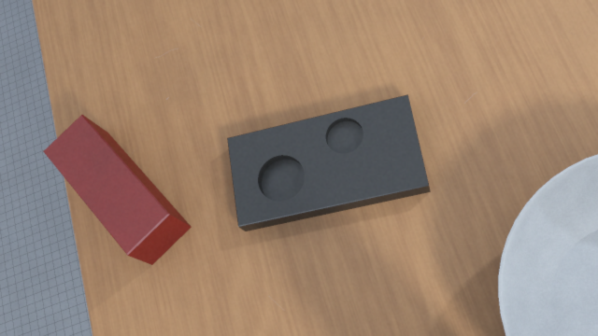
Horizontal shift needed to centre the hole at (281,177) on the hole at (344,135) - 4.7 cm
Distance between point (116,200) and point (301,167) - 11.6 cm
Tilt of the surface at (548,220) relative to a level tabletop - 51 degrees
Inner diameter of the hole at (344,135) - 2.3 cm
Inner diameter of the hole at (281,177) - 3.0 cm
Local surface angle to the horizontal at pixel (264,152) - 0 degrees
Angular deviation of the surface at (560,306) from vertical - 90 degrees
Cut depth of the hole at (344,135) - 0.6 cm
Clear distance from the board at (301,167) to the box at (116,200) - 3.5 cm
